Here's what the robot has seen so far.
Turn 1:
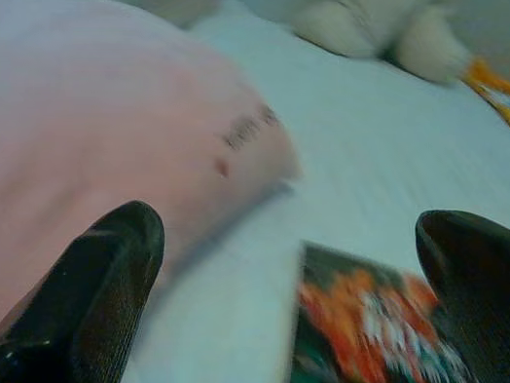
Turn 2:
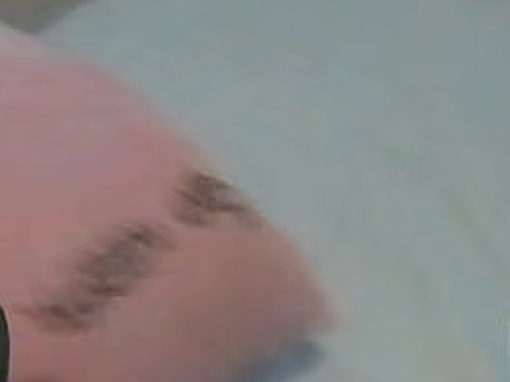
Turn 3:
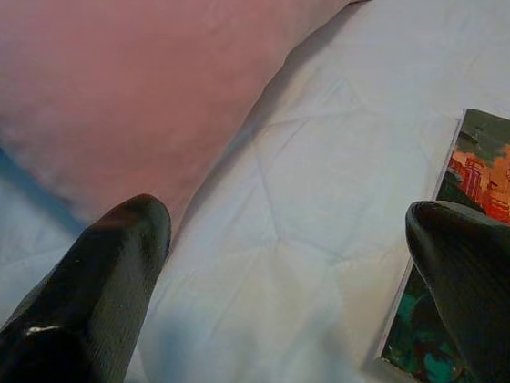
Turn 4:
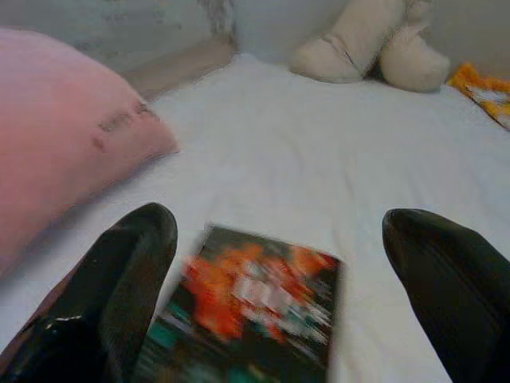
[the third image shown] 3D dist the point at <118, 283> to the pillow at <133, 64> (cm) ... 11.6
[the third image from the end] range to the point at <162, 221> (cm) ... 25.0
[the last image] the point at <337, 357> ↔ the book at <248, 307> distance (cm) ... 7.8
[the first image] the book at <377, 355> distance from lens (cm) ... 27.6
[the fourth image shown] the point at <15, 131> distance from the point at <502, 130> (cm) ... 89.0
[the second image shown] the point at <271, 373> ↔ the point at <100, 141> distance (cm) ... 12.7
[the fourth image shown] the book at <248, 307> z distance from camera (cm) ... 26.4
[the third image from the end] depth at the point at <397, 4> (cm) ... 83.4
